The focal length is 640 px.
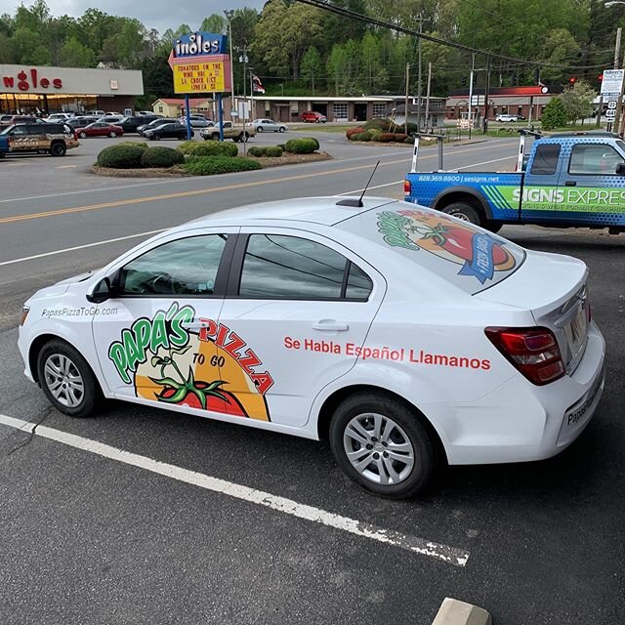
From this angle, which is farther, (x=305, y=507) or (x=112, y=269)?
(x=112, y=269)

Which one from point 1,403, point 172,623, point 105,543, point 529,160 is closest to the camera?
point 172,623

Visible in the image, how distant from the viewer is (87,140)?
50812 millimetres

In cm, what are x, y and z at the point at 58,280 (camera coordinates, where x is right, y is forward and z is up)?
(-364, 912, 45)

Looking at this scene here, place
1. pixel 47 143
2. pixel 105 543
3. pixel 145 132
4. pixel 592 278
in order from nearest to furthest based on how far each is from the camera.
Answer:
pixel 105 543 < pixel 592 278 < pixel 47 143 < pixel 145 132

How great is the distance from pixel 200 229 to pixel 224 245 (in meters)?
0.23

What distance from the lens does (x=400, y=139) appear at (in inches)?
2125

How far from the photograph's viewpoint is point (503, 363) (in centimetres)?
318

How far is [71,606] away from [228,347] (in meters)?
1.60

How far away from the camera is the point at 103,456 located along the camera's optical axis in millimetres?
4270

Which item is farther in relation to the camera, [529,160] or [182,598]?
[529,160]

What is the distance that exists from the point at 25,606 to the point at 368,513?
5.78 feet

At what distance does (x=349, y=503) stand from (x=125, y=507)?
4.24 feet

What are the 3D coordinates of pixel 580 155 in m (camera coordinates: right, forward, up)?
(4.19, 9.94, 2.45)

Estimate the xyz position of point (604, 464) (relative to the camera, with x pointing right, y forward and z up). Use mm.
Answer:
(1809, 3936, -939)

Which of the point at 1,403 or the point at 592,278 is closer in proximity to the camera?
the point at 1,403

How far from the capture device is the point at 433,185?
11070 millimetres

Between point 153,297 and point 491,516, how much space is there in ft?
8.12

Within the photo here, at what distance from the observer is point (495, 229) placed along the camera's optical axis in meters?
11.6

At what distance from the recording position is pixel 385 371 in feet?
11.1

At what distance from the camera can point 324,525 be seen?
3.46 meters

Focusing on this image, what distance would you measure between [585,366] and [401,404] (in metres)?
1.11

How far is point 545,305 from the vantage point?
11.0 feet
